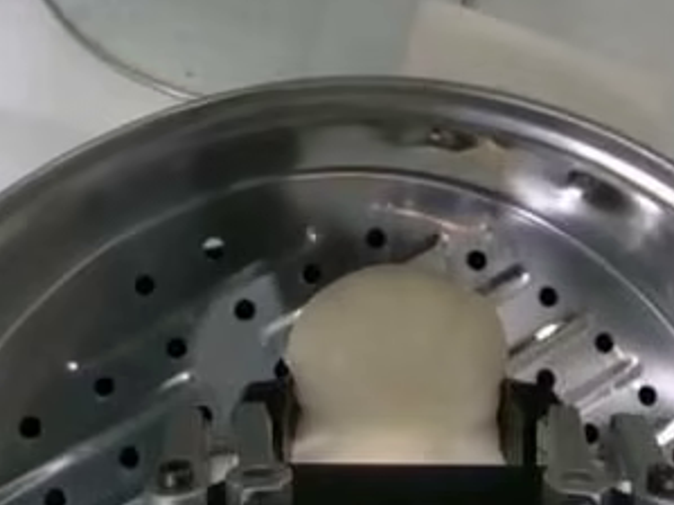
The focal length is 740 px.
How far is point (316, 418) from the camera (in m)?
0.21
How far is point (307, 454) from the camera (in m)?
0.21
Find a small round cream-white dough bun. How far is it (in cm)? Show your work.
Pixel: (393, 370)
Edges: (287, 362), (506, 362)
Span in pixels = 506 - 287 = 219 px
True span ≈ 6.5 cm
Distance from the camera = focal length · true span / span in pixels = 740 · 6.5 / 219 = 22.0 cm
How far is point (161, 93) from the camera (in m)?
0.40
